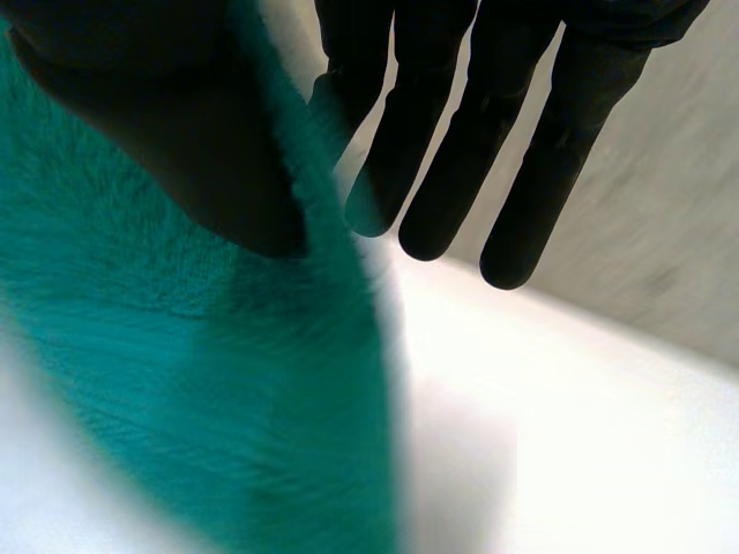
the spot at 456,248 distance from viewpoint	630 mm.
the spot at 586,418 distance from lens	323 mm.
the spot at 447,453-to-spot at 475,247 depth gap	353 mm.
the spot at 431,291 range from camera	492 mm.
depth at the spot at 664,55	470 mm.
